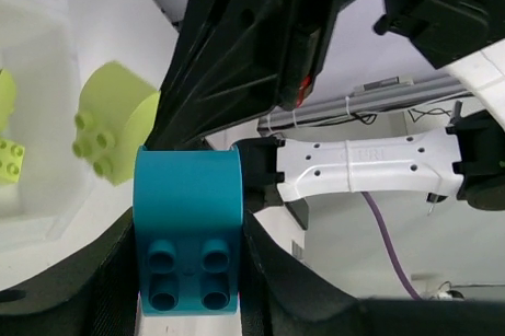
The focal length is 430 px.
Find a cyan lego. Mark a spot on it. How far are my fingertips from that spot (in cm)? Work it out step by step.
Where the fingertips would meet: pixel (190, 214), depth ~ 14.9 cm
Cyan lego: pixel (187, 216), depth ~ 12.1 cm
Forward = object depth - fingertip depth = 12.1 - 14.9 = -2.8 cm
Right of the fingertips ~ 0.0 cm
Down from the fingertips ~ -0.3 cm
Straight-line distance = sqrt(forward**2 + right**2 + down**2) = sqrt((-2.8)**2 + 0.0**2 + (-0.3)**2) = 2.8 cm
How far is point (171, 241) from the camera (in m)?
0.12
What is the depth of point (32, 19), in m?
0.32
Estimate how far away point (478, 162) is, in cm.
41.8
